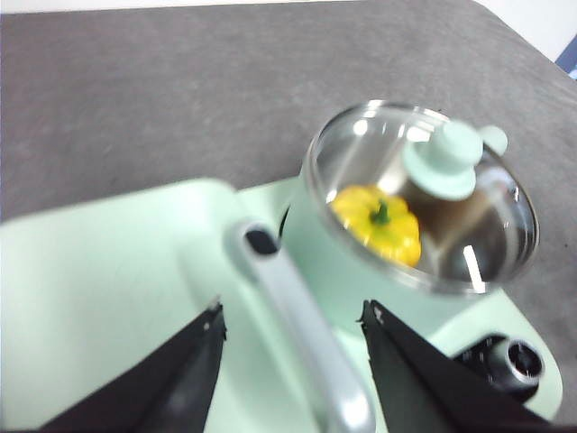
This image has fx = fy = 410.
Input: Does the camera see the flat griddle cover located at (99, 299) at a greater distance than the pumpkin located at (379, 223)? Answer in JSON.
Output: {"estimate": false}
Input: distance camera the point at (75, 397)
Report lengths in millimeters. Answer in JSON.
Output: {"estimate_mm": 200}
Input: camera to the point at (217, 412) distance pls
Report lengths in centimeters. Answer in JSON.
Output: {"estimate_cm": 21.1}
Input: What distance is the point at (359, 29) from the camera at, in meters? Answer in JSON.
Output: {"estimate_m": 0.668}
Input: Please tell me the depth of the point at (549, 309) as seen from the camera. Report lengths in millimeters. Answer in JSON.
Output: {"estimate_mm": 425}
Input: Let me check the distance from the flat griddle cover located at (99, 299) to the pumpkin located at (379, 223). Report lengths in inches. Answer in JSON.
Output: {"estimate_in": 7.3}
